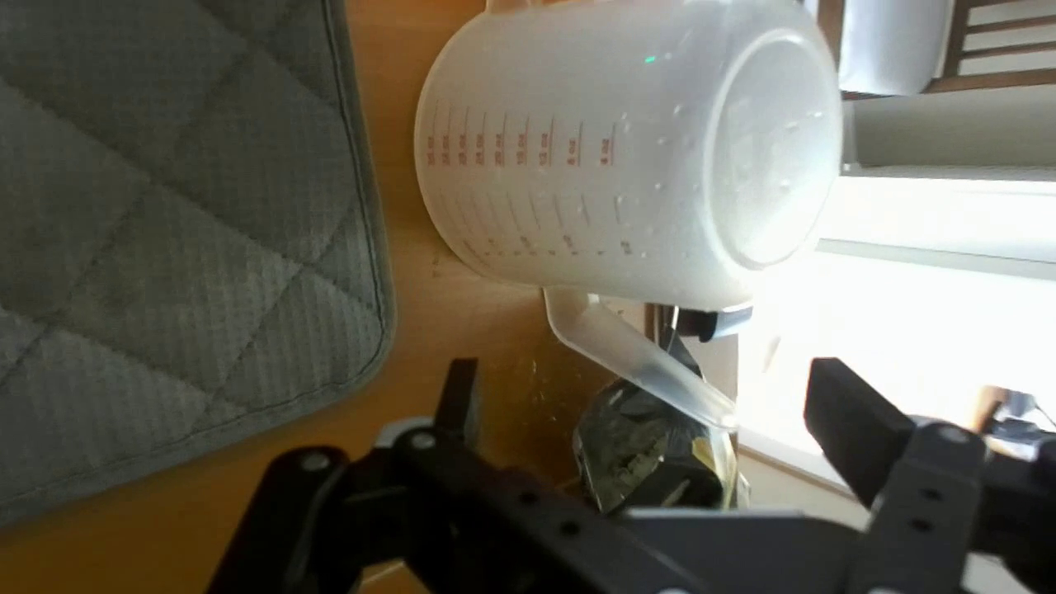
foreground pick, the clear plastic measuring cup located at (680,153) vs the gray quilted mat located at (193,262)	the clear plastic measuring cup
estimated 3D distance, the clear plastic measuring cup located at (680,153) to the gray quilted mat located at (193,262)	0.159 m
